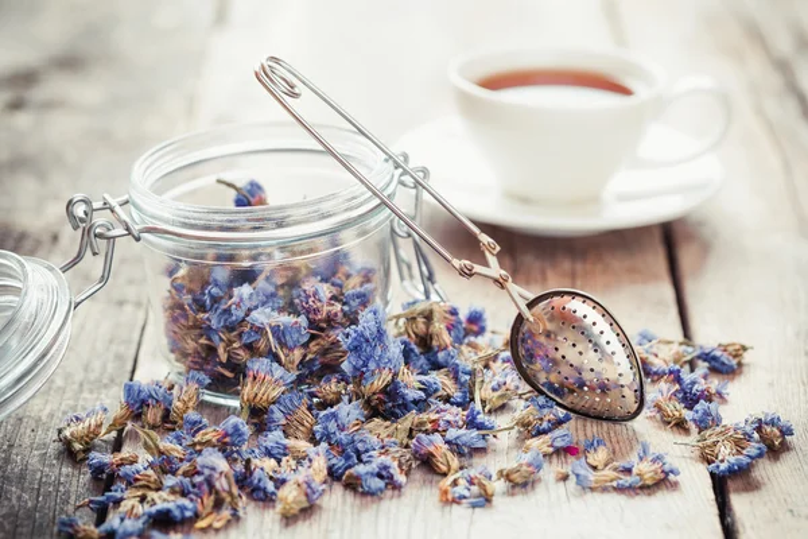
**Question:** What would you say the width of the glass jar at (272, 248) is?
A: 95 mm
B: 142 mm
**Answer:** A

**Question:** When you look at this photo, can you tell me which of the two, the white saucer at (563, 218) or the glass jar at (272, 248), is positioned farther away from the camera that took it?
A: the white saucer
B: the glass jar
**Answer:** A

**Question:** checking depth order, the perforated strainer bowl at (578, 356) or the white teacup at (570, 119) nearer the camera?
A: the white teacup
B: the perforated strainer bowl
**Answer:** B

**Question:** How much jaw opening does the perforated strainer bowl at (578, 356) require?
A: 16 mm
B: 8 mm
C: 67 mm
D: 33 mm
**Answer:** D

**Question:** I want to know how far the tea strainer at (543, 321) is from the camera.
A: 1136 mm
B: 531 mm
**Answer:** B

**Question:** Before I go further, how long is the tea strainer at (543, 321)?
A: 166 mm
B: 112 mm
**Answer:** A

